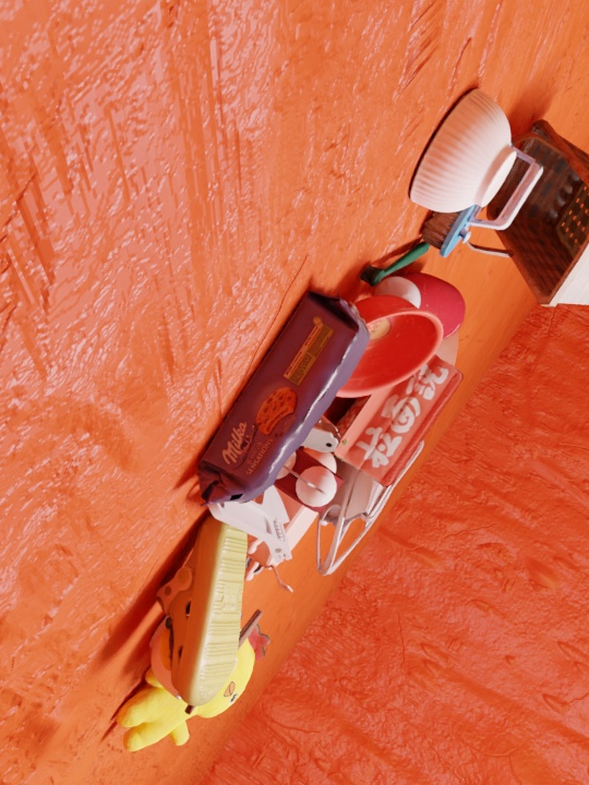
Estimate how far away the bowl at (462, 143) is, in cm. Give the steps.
Opposite edges: (492, 98), (427, 209)
Actual span across the view ≈ 11.9 cm
Span in the image = sqrt((492 - 427)^2 + (209 - 98)^2) = 129 px
Focal length ≈ 1000 px
Distance from the camera = focal length * actual span / span in the image = 1000 * 11.9 / 129 = 92.2 cm
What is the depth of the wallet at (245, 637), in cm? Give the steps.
Opposite edges: (260, 610), (190, 711)
Actual span across the view ≈ 14.0 cm
Span in the image = sqrt((260 - 190)^2 + (711 - 610)^2) = 123 px
Distance from the camera = focal length * actual span / span in the image = 1000 * 14.0 / 123 = 113.8 cm
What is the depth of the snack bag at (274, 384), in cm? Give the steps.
Opposite edges: (348, 302), (217, 502)
Actual span across the view ≈ 20.4 cm
Span in the image = sqrt((348 - 217)^2 + (502 - 302)^2) = 239 px
Distance from the camera = focal length * actual span / span in the image = 1000 * 20.4 / 239 = 85.4 cm
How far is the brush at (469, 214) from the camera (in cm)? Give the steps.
Opposite edges: (530, 155), (442, 257)
Actual span across the view ≈ 14.2 cm
Span in the image = sqrt((530 - 442)^2 + (257 - 155)^2) = 135 px
Distance from the camera = focal length * actual span / span in the image = 1000 * 14.2 / 135 = 105.2 cm
